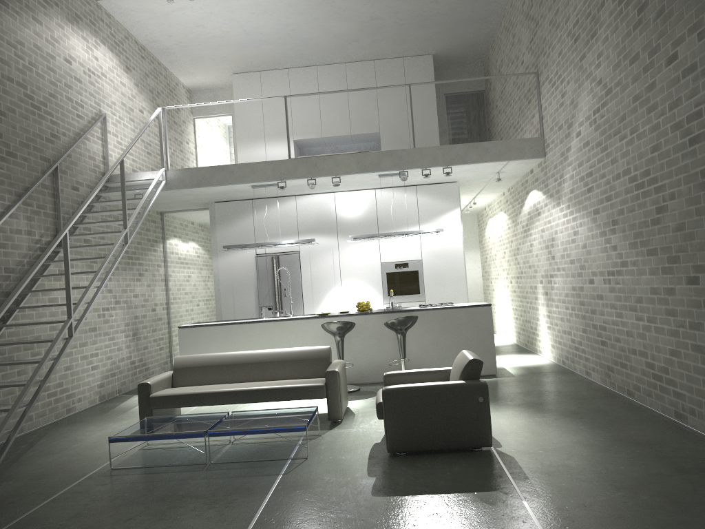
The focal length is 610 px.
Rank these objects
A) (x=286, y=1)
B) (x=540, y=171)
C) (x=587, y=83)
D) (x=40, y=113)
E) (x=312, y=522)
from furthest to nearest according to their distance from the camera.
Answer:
(x=286, y=1), (x=540, y=171), (x=40, y=113), (x=587, y=83), (x=312, y=522)

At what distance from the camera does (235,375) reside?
680 centimetres

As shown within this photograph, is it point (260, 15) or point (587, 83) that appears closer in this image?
point (587, 83)

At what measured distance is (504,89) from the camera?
11287 mm

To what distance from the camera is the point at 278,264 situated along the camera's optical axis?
410 inches

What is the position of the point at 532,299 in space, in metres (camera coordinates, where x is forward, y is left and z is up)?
(10.30, -3.04, -0.60)

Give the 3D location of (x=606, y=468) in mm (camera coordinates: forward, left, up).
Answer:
(4135, -1723, -1382)

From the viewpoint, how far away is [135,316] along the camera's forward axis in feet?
32.4

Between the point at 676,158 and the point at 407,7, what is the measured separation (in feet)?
22.1

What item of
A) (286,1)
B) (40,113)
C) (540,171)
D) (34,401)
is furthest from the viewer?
(286,1)

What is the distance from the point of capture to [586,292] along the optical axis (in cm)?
737

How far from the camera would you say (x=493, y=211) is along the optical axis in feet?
43.9

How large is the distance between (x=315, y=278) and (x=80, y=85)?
4.61 m

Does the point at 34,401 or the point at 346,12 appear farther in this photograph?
the point at 346,12

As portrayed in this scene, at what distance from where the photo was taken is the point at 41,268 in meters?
7.32

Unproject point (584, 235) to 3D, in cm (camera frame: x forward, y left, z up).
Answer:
(731, -277, 35)

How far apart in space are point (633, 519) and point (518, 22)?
8475mm

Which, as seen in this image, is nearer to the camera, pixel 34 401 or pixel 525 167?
pixel 34 401

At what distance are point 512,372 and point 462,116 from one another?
22.2 ft

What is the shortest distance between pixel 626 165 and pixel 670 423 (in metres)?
2.40

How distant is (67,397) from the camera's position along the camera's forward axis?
7658 mm

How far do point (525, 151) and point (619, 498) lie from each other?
19.9 ft

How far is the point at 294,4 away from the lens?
9939mm
